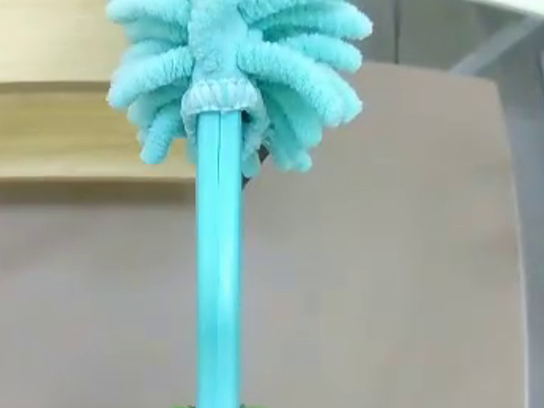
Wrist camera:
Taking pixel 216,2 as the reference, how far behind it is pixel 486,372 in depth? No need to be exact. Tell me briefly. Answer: Close to 56 centimeters.
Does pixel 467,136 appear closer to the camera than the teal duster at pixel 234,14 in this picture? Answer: No
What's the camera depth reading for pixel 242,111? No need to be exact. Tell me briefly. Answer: Approximately 12 centimeters.
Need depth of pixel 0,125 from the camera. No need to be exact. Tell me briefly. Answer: Close to 43 centimeters.
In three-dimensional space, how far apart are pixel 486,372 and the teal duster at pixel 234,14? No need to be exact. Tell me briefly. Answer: 67 centimeters
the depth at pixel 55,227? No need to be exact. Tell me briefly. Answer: Roughly 58 centimeters from the viewpoint.
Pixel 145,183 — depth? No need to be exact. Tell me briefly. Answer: About 62 centimeters.
